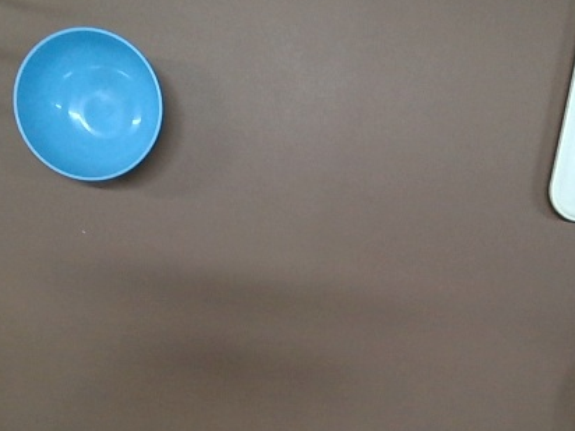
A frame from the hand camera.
Where along the depth axis is the spot at (547, 427), counting from the camera? [cm] Just the number. 59.2
What's the distance between the spot at (226, 20) and the spot at (553, 162)? [cm] Just the number. 36.0
Find the depth of the spot at (553, 162). [cm] Just the number. 56.5
How far back from the lens is the spot at (70, 402)? [cm] Just the number. 57.2
